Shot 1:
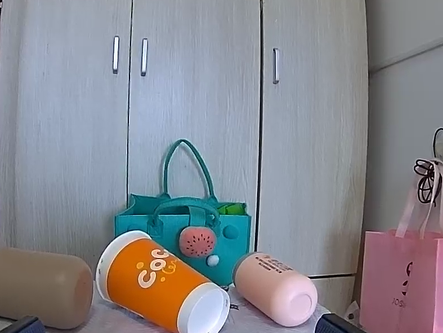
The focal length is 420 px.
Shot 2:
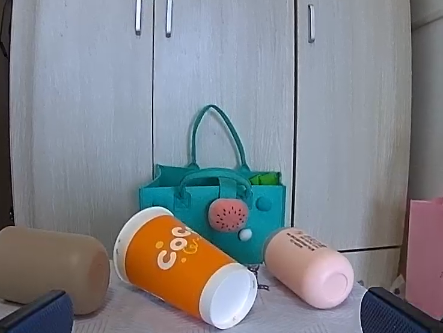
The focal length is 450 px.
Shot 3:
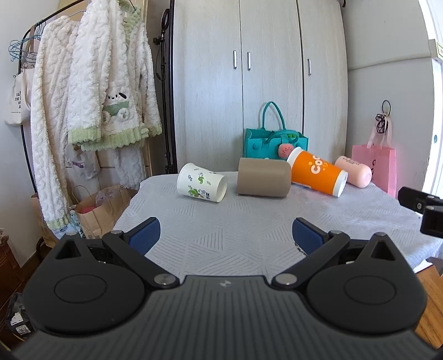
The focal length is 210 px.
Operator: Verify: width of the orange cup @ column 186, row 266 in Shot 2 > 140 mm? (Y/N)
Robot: N.
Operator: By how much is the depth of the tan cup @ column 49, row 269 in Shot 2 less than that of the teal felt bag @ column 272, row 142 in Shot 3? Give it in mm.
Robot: 496 mm.
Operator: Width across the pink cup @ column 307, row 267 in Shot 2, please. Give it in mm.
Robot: 57 mm.
